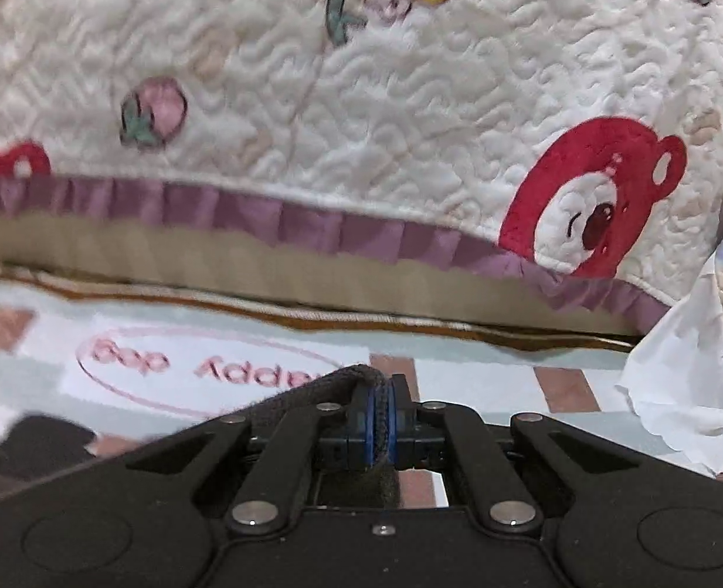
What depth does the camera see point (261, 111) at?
Its depth is about 366 mm.
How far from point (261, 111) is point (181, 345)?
230 mm or so.
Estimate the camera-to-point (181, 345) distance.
The depth is 389 mm.
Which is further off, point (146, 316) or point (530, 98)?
It would be point (146, 316).
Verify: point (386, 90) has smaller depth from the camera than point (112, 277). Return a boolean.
True
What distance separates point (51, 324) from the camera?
Looks like 373 mm.
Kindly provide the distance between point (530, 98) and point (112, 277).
Approximately 488 mm.
